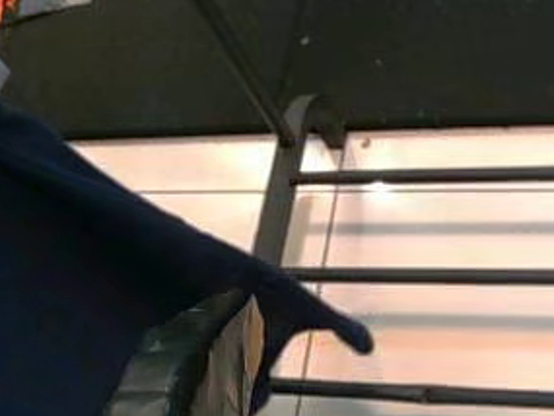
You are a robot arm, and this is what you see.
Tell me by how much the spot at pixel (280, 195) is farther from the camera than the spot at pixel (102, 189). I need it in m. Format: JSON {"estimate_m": 0.413}
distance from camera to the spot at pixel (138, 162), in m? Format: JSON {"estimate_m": 0.964}
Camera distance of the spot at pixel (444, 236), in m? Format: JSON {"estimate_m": 0.790}
